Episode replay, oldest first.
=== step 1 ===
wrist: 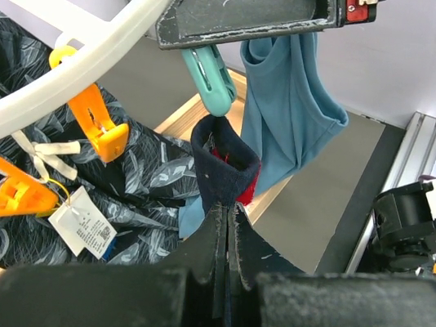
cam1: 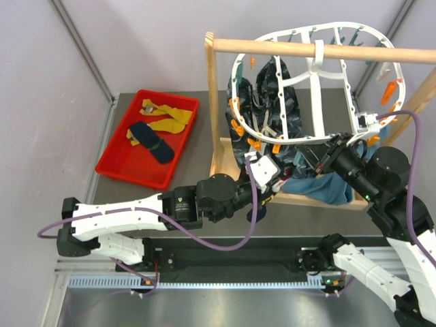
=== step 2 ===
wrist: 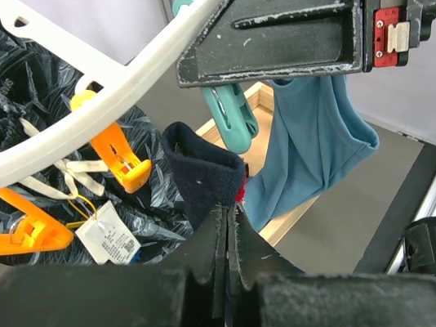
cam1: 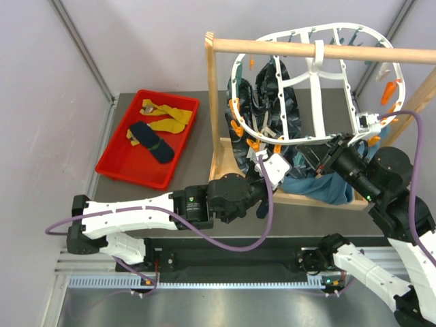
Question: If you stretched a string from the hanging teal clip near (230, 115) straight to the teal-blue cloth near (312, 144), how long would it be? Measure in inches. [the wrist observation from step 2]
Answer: 10.2 inches.

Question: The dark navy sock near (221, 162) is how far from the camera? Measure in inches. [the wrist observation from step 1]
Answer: 5.7 inches.

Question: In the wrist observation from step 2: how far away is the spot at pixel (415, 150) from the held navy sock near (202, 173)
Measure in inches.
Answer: 22.2 inches.

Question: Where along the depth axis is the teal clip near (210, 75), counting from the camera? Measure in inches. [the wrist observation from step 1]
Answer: 6.1 inches.

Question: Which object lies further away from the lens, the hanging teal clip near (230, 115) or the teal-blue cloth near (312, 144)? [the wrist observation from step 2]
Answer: The teal-blue cloth.

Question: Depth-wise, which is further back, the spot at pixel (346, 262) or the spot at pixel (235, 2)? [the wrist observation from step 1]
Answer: The spot at pixel (346, 262).

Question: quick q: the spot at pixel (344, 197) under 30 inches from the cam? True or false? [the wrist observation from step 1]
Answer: True.

